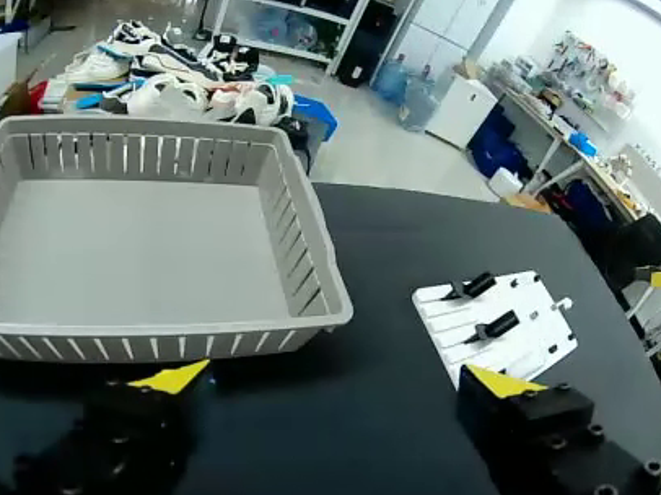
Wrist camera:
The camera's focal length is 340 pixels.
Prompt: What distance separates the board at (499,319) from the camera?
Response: The board at (499,319) sits about 37 cm away.

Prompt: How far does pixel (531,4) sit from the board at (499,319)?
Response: approx 399 cm

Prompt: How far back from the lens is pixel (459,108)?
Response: The depth is 265 cm.

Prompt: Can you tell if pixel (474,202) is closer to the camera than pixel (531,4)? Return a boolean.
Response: True

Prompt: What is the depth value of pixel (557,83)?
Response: Maybe 274 cm.

